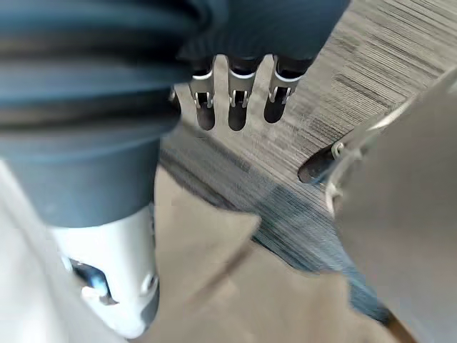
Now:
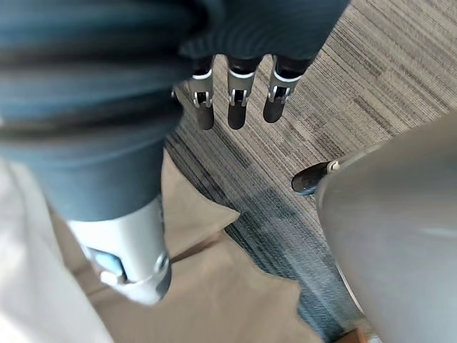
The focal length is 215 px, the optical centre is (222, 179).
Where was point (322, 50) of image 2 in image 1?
hidden
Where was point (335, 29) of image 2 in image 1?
hidden
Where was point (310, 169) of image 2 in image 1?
[313, 157]
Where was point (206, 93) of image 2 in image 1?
on the gripper
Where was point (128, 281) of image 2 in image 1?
on the gripper
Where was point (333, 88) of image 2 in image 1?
[312, 73]
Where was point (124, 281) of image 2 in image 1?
on the gripper
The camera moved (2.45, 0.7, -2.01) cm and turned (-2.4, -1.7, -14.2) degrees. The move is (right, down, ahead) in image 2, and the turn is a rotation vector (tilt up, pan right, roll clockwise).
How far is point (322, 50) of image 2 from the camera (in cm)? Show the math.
In image 1: hidden, so can't triangulate
Depth ≈ 54.1 cm
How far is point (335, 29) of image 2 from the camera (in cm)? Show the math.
In image 1: hidden, so can't triangulate
Depth ≈ 53.2 cm
